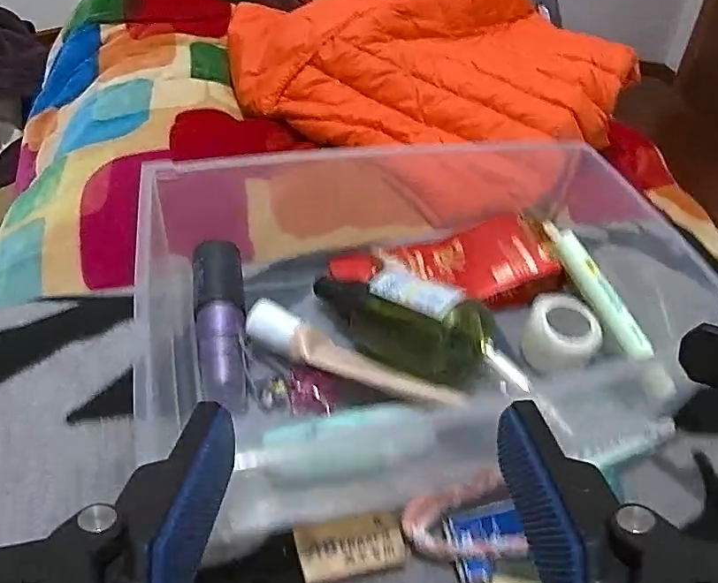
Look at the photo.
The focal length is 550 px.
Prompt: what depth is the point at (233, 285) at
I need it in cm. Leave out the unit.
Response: 26.2

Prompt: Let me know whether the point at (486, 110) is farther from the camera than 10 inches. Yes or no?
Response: yes

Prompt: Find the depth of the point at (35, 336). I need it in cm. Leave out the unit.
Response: 25.4

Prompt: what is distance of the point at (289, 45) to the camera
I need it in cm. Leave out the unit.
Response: 58.2

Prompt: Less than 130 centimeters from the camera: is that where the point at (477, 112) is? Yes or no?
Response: yes

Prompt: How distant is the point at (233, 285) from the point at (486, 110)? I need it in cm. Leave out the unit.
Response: 38.1

